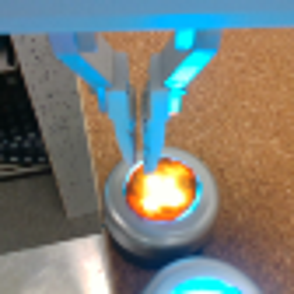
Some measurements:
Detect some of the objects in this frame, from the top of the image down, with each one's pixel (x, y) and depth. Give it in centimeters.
1. black keyboard: [22, 148], 164.9 cm
2. round silver metal container: [148, 239], 19.5 cm
3. round silver metal container: [201, 274], 17.7 cm

